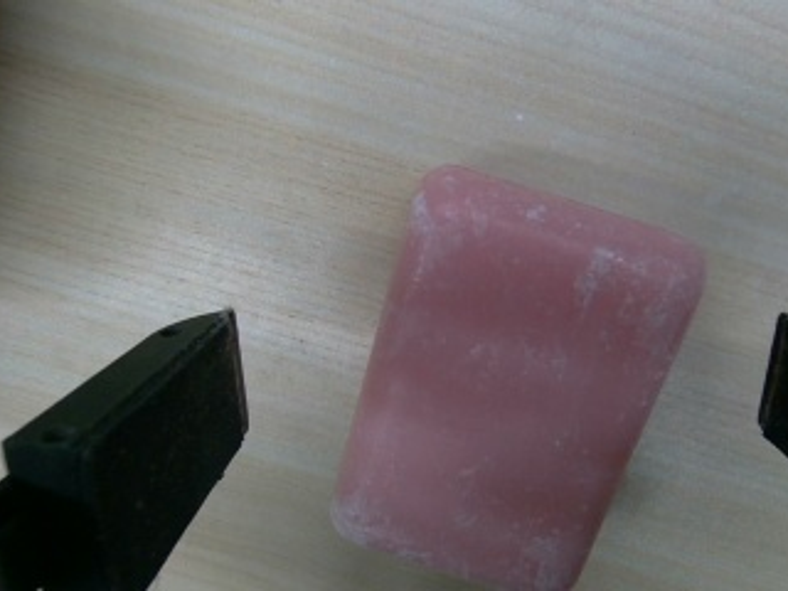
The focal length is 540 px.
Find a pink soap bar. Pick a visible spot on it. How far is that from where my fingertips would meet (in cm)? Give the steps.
Where the fingertips would meet: pixel (497, 326), depth ≈ 11.2 cm
Pink soap bar: pixel (547, 289), depth ≈ 9.0 cm
Ahead = object depth - fingertip depth = 9.0 - 11.2 = -2.2 cm
Right of the fingertips ≈ 0.7 cm
Down from the fingertips ≈ -0.7 cm
Total distance = √(ahead² + right² + down²) = √((-2.2)² + 0.7² + (-0.7)²) = 2.4 cm
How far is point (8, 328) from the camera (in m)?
0.132
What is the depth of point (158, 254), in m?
0.124
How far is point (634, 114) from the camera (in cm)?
10.9
